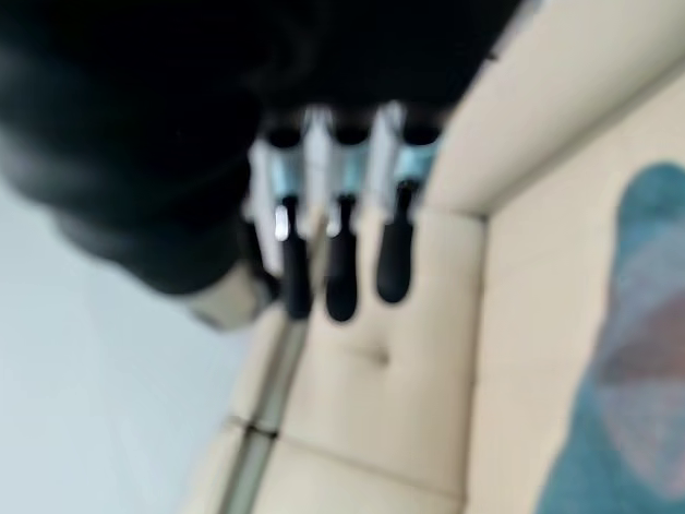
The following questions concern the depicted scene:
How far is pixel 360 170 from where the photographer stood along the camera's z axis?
111mm

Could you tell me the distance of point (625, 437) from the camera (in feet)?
0.74

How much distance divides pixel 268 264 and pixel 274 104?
6.3 centimetres

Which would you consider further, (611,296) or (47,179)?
(611,296)

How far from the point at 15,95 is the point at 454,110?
73mm

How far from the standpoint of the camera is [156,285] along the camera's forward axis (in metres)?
0.07

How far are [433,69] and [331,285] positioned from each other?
77 mm

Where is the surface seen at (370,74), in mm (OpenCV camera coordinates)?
(5, -32, 63)

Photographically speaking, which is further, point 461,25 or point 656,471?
point 656,471

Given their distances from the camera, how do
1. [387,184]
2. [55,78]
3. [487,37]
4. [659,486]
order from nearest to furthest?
[55,78]
[487,37]
[387,184]
[659,486]

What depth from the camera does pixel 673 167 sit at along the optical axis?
29.7 cm

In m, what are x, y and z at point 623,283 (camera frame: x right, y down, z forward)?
(0.223, 0.021, 0.285)

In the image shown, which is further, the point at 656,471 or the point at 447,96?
the point at 656,471

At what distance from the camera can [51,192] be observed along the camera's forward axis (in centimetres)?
4.8

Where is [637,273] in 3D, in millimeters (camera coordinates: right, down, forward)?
(224, 13, 274)

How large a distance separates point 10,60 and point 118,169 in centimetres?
1.5

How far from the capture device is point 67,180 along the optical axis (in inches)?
1.87

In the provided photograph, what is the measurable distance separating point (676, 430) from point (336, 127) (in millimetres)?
263

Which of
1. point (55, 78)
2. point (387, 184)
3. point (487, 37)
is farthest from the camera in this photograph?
point (387, 184)

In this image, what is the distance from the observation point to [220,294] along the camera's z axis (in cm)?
7.8

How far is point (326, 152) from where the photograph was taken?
0.353 feet

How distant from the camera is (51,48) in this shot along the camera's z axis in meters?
0.04

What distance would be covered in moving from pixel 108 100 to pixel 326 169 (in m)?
0.08
